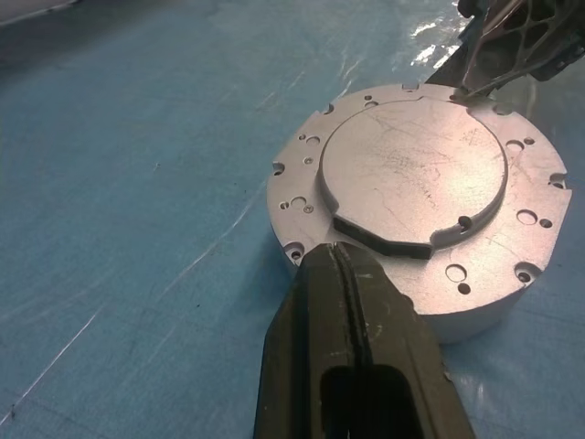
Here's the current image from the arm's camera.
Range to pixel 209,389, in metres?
Along the camera's viewing axis, pixel 209,389 is 0.113 metres out.
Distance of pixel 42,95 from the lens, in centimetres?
From the viewpoint of this photo, pixel 42,95 is 28.0 centimetres away.
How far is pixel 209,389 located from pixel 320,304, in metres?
As the crow flies, pixel 209,389 to pixel 320,304 is 0.065 metres.
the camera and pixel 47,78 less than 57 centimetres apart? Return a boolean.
True
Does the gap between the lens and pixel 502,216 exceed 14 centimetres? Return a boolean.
False
